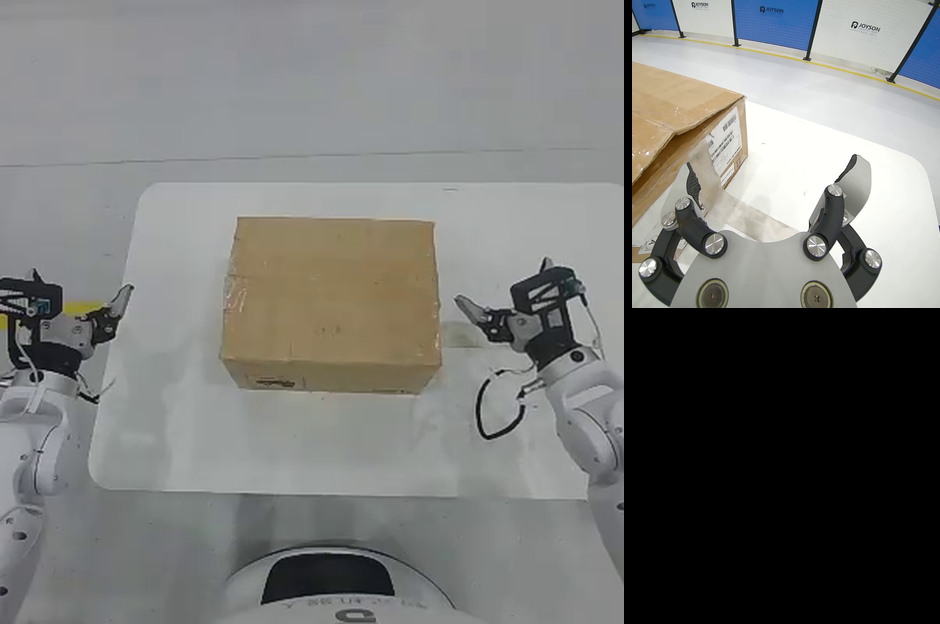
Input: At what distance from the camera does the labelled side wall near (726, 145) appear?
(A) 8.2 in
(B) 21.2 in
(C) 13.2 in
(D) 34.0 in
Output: (A) 8.2 in
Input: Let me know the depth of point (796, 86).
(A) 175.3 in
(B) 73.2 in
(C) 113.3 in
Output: (B) 73.2 in
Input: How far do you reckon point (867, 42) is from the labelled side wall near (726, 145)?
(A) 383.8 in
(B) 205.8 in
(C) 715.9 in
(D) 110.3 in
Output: (D) 110.3 in
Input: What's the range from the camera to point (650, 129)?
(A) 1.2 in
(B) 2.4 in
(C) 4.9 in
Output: (C) 4.9 in
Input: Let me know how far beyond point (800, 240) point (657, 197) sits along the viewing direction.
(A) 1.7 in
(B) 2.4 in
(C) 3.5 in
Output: (B) 2.4 in
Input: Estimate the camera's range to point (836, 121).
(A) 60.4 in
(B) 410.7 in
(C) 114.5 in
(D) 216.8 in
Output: (A) 60.4 in
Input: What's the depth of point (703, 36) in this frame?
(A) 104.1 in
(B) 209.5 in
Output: (A) 104.1 in
